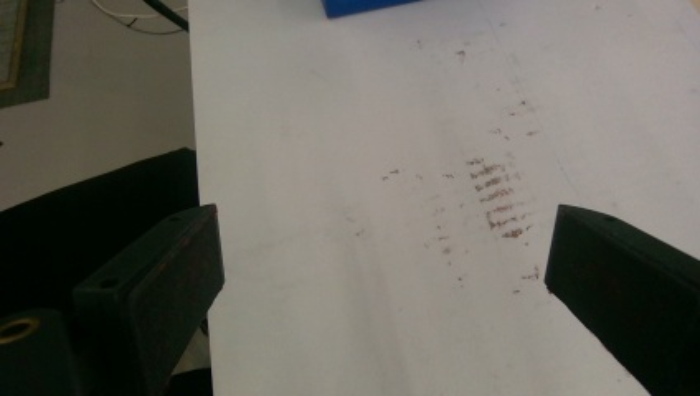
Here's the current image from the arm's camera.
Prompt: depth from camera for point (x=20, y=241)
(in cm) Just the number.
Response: 40.3

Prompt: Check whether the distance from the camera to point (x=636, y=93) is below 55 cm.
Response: yes

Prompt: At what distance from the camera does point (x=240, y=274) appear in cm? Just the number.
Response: 27.4

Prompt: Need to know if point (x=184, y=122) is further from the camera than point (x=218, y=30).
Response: yes

